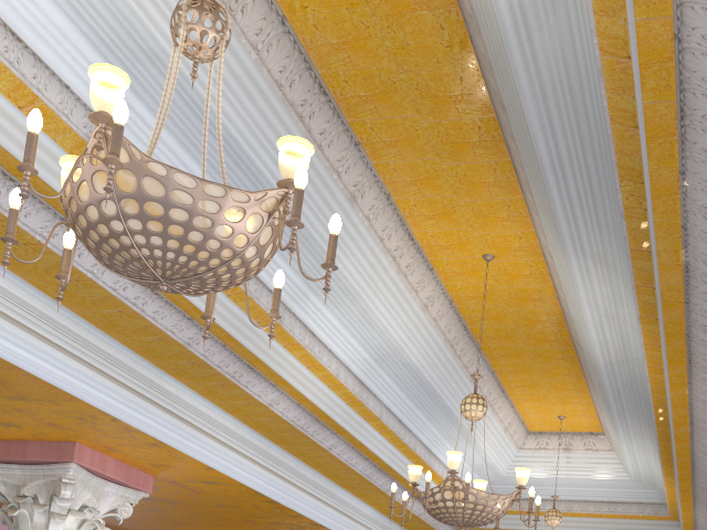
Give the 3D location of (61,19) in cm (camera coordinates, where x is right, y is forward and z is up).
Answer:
(-126, 472, 101)

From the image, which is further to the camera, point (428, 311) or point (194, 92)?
point (428, 311)

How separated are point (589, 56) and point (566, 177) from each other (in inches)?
43.5

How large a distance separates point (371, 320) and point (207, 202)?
457 cm

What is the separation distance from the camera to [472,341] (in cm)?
887

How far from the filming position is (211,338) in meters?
6.60

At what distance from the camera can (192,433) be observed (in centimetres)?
695

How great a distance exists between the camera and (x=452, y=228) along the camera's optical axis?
23.2ft

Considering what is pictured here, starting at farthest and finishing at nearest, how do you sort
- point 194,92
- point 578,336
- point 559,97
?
point 578,336, point 194,92, point 559,97

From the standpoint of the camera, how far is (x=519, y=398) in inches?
403

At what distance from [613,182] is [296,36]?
1801 mm

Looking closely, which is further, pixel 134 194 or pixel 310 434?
pixel 310 434

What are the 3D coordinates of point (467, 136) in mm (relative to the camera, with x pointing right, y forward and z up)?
(683, 6055, 727)

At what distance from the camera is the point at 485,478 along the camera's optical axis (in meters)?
11.6

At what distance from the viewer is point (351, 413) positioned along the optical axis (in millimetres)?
8436

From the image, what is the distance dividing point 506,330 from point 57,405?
161 inches

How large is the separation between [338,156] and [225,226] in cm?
320

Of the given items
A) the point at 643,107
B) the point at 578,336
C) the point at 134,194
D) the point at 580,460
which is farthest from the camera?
the point at 580,460

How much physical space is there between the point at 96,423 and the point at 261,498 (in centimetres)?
225

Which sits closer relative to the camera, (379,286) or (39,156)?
(39,156)

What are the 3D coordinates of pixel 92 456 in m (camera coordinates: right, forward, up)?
(-1.98, 7.19, -1.41)

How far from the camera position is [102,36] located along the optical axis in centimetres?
484

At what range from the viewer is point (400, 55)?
5.50 m
